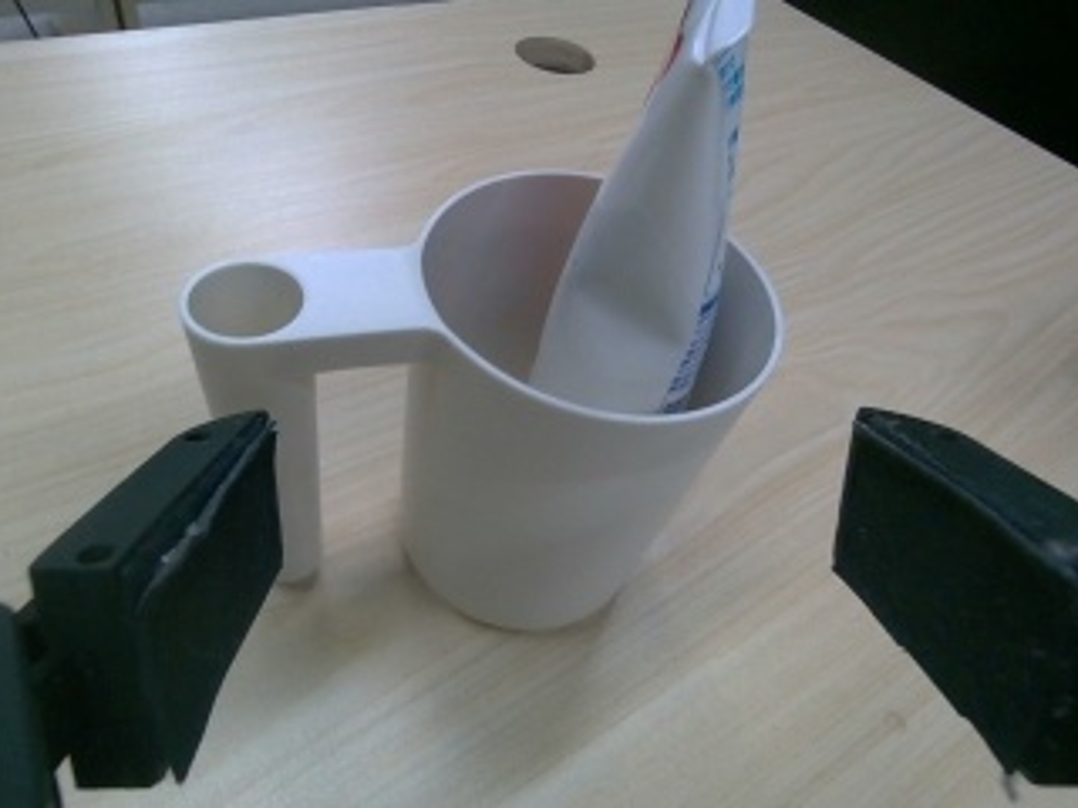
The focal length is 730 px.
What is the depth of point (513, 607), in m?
0.188
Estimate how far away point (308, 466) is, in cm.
16.0
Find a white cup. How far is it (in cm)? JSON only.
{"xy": [544, 479], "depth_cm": 14.3}
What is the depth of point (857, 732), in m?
0.196
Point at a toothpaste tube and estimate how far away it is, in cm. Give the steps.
Position in the image: (638, 284)
Edge pixels: (603, 184), (726, 220)
Span in the image = √((726 − 603)² + (220 − 184)²) = 128 px
Real span ≈ 2.2 cm
Depth = focal length × real span / span in the image = 730 × 2.2 / 128 = 12.5 cm
